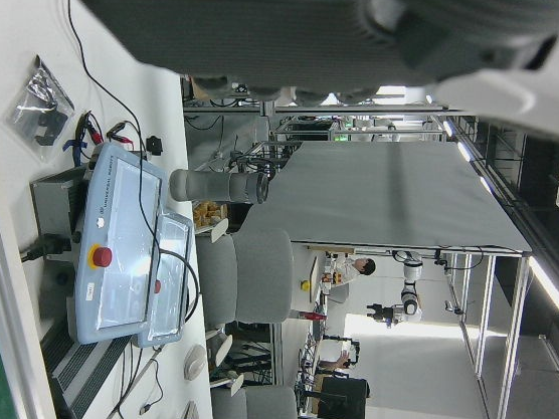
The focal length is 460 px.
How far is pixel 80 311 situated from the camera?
64.8 centimetres

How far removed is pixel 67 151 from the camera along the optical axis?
737 mm

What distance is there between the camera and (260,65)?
0.321 ft

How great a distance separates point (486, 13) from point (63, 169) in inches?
29.82

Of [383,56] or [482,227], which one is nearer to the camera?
[383,56]

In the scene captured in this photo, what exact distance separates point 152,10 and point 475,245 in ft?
6.73

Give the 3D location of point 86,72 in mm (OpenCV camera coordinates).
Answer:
(-327, -232, 775)

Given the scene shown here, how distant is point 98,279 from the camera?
679mm

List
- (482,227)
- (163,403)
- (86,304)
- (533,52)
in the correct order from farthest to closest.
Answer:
(482,227) → (163,403) → (86,304) → (533,52)

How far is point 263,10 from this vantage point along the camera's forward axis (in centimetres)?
8.1

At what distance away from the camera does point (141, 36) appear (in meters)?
0.09

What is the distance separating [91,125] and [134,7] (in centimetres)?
77.4

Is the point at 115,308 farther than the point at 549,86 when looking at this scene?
Yes

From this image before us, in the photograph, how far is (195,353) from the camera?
1296 mm

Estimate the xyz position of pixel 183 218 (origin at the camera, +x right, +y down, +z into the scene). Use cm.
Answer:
(-21.3, 2.0, 102.7)

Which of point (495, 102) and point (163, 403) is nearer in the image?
point (495, 102)

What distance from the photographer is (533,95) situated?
91 millimetres

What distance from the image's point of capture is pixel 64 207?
2.153 feet

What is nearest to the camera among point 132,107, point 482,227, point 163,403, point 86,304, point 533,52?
point 533,52

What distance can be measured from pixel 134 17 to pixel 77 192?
64.9cm

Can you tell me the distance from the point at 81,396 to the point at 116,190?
31.3cm

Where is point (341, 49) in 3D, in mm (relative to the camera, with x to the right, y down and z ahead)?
(12, -31, 90)
